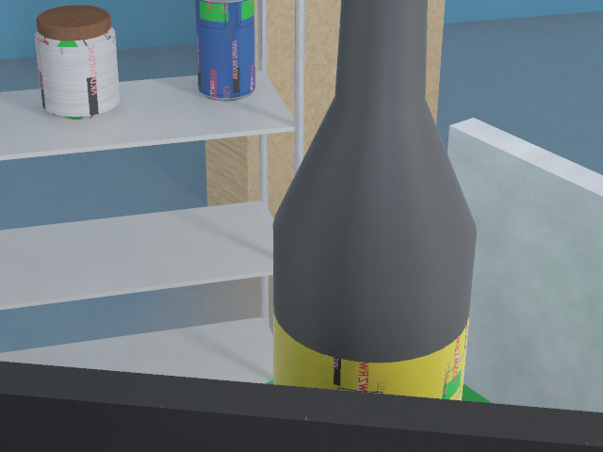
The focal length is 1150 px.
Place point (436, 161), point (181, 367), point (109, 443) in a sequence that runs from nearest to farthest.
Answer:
point (109, 443) < point (436, 161) < point (181, 367)

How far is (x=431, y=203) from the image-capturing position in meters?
0.399

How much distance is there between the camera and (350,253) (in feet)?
1.301

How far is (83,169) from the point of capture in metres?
2.792

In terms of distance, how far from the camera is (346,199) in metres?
0.396

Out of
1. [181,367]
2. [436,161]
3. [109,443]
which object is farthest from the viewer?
[181,367]

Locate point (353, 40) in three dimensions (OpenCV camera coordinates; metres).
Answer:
(0.017, -0.062, 0.383)

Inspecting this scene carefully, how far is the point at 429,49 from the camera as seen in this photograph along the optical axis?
103.89 inches

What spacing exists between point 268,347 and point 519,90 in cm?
195.4

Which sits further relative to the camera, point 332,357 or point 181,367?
point 181,367

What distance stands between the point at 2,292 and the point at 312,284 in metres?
0.938

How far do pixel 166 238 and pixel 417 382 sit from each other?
3.252 feet

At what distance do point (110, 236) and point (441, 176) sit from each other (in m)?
1.029

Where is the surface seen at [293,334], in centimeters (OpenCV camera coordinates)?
(-0.3, 4.0, 42.5)

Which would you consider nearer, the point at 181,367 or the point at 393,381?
the point at 393,381

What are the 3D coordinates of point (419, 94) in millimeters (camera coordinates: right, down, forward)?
(41, -45, 394)

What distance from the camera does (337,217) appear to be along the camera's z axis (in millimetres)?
397

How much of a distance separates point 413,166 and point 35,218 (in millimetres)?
2264

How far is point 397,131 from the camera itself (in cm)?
39.2

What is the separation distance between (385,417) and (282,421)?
0.025m

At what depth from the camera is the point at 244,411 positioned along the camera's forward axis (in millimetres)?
276

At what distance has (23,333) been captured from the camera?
7.116 feet
